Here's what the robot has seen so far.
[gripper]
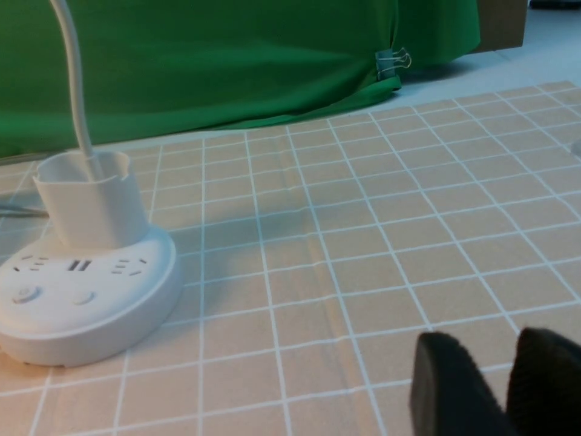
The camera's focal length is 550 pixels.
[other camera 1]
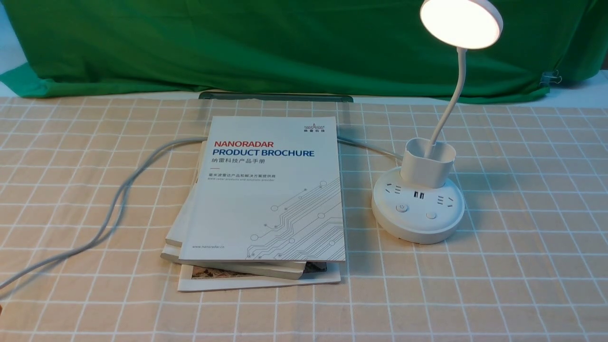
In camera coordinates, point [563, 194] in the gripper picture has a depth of 46 centimeters.
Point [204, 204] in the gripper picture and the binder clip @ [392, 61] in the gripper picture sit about 28 centimeters from each other.
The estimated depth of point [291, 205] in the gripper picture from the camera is 48 centimeters.
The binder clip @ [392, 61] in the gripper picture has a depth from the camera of 62 centimeters.
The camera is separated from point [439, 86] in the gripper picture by 66 centimeters.
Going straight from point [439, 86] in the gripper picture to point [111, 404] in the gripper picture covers 52 centimeters.
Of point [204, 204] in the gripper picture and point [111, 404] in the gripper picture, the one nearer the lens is point [111, 404] in the gripper picture.
